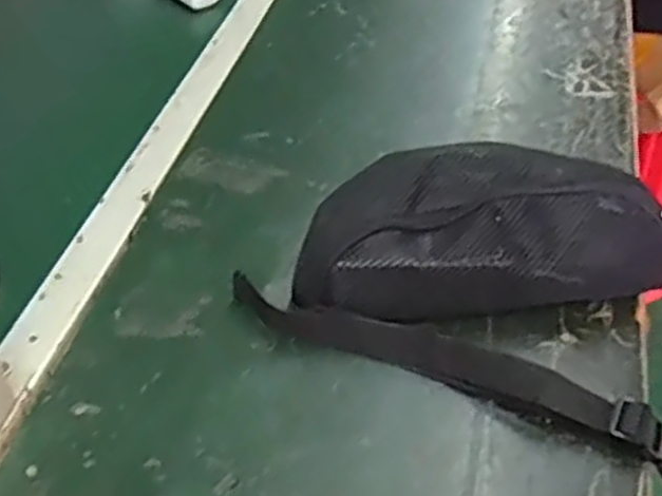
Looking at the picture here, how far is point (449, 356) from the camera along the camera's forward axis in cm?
54.0

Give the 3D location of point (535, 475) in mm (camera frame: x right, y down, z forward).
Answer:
(124, 138, 497)

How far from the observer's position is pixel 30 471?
0.508 m

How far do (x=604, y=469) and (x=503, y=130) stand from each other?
0.374 meters

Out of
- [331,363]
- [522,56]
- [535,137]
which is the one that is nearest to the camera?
[331,363]

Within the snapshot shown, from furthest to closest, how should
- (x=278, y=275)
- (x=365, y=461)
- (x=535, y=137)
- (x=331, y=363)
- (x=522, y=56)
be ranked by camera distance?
1. (x=522, y=56)
2. (x=535, y=137)
3. (x=278, y=275)
4. (x=331, y=363)
5. (x=365, y=461)

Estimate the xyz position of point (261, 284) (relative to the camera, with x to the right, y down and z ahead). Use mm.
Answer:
(-53, 28, 624)

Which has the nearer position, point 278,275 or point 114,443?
point 114,443

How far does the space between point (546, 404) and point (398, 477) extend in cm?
10.2

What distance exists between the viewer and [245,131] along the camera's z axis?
30.24 inches

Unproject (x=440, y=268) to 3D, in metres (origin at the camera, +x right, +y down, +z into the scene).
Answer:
(0.074, 0.014, 0.561)

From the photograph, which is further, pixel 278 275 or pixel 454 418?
pixel 278 275

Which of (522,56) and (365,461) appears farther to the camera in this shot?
(522,56)

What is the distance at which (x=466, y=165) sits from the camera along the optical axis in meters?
0.617

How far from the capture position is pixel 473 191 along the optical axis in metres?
0.592

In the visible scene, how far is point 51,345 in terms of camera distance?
58.1 centimetres

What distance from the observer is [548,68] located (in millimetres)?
859

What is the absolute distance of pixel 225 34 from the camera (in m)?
0.893

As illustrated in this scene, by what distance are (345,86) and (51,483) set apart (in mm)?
484

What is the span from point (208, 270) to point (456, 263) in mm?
195

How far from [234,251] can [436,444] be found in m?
0.231

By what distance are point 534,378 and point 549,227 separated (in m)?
0.114

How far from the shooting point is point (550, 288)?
59.5cm
